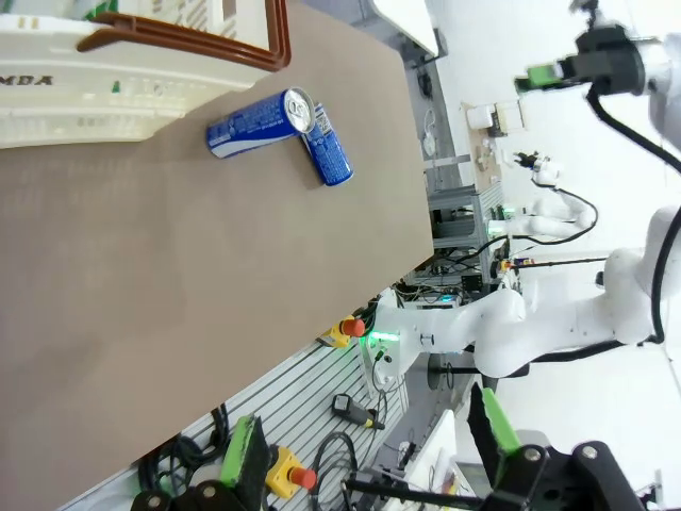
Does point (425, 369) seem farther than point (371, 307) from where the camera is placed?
Yes

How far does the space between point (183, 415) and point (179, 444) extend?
12.1cm

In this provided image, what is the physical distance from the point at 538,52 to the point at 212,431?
4231 mm

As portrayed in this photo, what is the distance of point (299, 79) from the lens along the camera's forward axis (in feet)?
2.27

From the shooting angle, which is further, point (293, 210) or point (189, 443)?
point (293, 210)

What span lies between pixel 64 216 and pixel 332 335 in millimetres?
619

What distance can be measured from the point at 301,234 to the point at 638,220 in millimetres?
3819

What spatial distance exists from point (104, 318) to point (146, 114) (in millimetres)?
209

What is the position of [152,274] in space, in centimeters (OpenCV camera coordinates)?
(-20.6, 1.2, 40.9)

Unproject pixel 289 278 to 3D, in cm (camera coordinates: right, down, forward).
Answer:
(-7.3, 2.5, 65.5)

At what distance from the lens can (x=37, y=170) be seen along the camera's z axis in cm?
28.2

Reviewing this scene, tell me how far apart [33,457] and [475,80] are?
4.36m

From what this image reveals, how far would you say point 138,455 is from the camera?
0.36m

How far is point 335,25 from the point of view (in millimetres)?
829

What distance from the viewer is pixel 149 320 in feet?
1.32

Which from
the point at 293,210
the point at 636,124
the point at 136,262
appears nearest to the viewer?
the point at 136,262

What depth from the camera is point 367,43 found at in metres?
0.97

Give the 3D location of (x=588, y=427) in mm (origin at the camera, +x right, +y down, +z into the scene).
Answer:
(2317, 1479, 2726)

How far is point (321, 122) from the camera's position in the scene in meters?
0.64

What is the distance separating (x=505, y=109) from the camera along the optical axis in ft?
7.94

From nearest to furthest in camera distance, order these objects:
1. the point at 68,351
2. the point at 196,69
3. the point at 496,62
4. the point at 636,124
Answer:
the point at 196,69
the point at 68,351
the point at 636,124
the point at 496,62

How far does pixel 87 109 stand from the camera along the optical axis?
0.24 m

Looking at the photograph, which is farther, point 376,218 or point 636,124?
point 636,124
